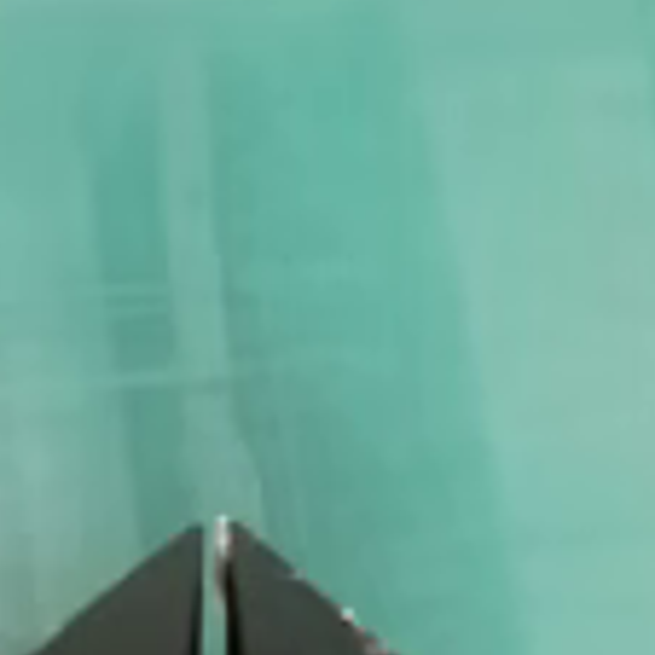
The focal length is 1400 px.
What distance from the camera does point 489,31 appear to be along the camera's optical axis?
18.18 inches

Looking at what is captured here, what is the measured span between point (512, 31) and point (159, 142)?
0.407ft

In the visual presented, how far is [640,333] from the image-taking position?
444mm

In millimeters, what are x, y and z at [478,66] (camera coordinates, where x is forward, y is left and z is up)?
(457, -48, 84)

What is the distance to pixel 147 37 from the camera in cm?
43.5

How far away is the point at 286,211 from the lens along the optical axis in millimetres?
429

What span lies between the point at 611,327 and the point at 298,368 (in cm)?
10.1

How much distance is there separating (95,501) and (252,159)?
0.117m

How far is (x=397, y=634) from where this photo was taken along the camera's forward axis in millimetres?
400

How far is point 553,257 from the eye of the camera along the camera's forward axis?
0.445m

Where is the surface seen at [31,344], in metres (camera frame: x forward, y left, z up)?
(0.400, 0.086, -0.005)

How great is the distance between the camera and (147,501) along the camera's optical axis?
15.55 inches

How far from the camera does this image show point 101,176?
0.419m

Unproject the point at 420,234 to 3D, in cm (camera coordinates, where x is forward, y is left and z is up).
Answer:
(43.7, -2.9, 2.9)

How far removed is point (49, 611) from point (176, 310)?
0.096 metres

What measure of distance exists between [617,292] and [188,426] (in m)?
0.143

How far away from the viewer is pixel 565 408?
0.431 meters

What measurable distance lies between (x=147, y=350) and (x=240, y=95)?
8.8 centimetres
